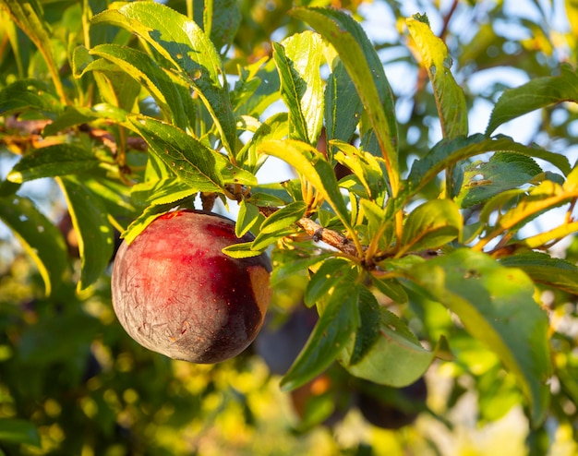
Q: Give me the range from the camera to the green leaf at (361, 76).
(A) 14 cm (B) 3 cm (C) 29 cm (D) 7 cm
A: (C) 29 cm
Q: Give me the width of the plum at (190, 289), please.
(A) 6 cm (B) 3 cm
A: (A) 6 cm
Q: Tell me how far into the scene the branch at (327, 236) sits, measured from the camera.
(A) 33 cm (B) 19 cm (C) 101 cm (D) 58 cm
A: (A) 33 cm
